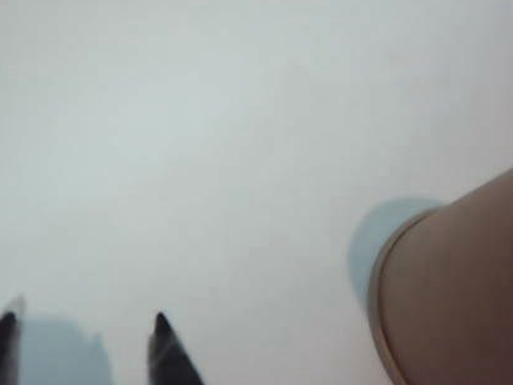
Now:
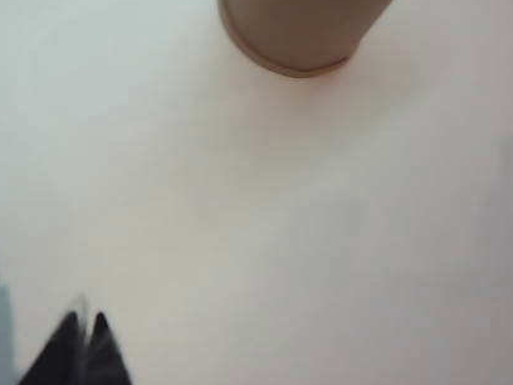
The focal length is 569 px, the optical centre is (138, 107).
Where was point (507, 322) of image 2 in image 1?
out of view
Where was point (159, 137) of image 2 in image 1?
out of view
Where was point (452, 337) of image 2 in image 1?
out of view
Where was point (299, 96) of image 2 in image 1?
out of view
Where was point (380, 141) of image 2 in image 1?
out of view
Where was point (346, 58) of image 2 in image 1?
out of view
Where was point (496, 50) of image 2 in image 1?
out of view
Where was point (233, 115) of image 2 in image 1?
out of view
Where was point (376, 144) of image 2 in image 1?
out of view
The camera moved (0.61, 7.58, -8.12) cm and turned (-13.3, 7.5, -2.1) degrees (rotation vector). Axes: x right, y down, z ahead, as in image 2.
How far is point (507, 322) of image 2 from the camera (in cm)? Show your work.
In image 1: out of view, so can't triangulate
Depth ≈ 24.6 cm
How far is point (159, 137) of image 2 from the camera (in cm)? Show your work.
In image 1: out of view, so can't triangulate
Depth ≈ 25.0 cm
